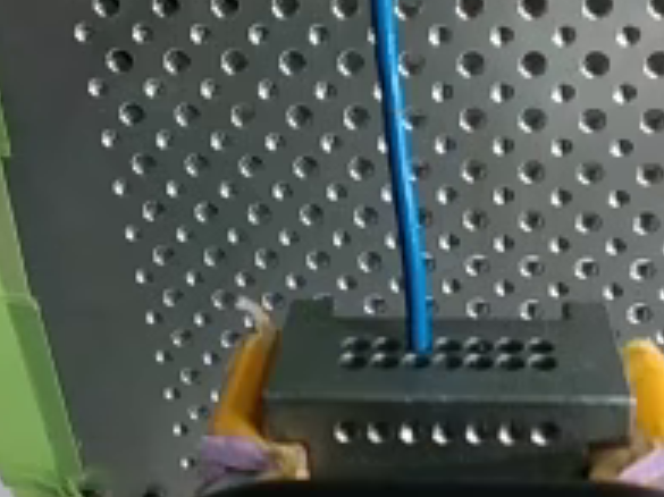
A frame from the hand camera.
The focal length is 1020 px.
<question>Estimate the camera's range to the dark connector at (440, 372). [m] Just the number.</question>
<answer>0.117</answer>
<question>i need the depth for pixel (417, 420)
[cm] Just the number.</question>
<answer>11.5</answer>
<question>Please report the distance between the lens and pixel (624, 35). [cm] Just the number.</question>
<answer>31.7</answer>
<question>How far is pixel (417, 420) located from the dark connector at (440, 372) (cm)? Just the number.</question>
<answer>0.6</answer>
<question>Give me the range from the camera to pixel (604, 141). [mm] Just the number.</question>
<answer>336</answer>
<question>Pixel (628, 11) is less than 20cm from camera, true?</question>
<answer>No</answer>
